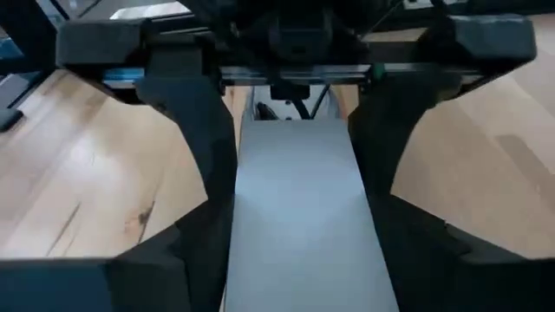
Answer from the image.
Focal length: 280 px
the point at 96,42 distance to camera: 10.1 centimetres
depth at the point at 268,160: 10.8 centimetres
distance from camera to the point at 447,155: 17.4 centimetres
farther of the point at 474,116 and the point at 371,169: the point at 474,116
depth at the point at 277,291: 8.1 centimetres
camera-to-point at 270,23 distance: 10.5 centimetres
